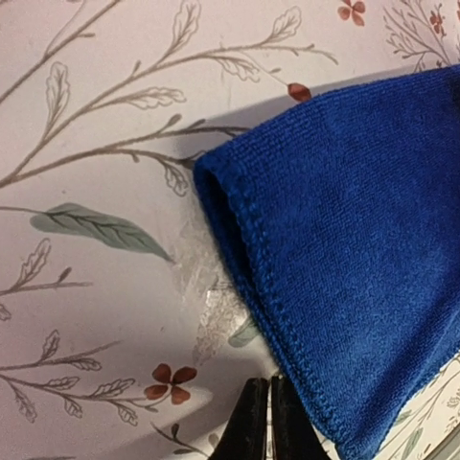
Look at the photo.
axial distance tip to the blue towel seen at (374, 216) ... 1.3in
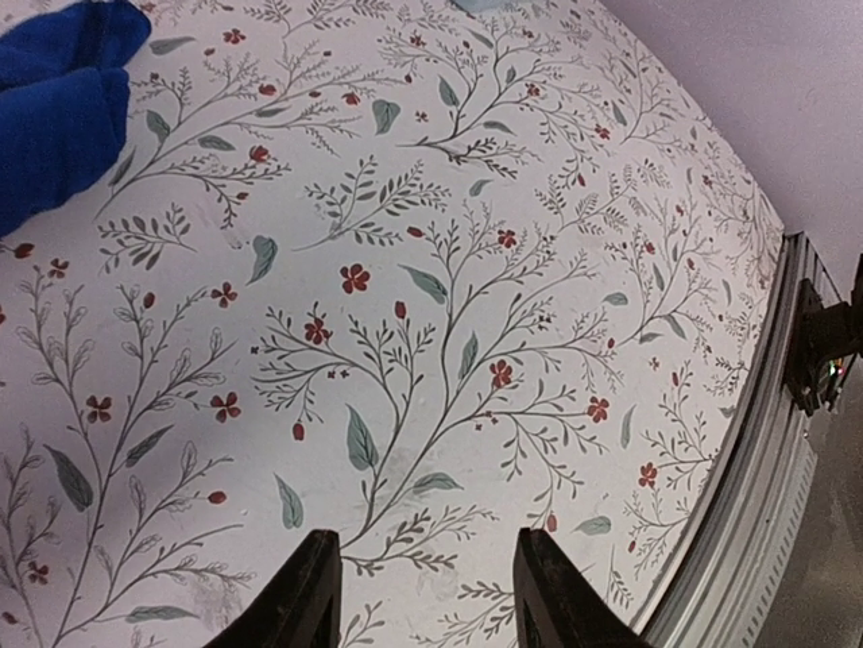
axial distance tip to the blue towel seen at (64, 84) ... 4.5in
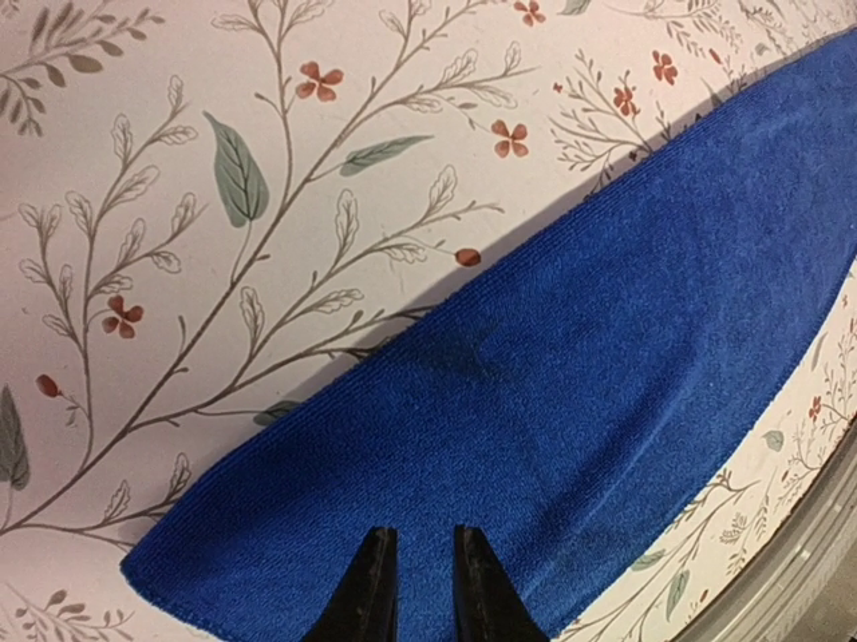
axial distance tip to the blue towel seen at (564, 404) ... 2.2in
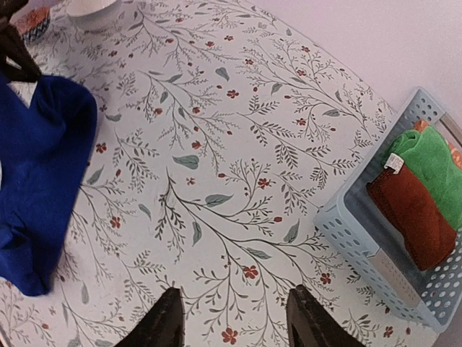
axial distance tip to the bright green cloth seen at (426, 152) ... 6.8in
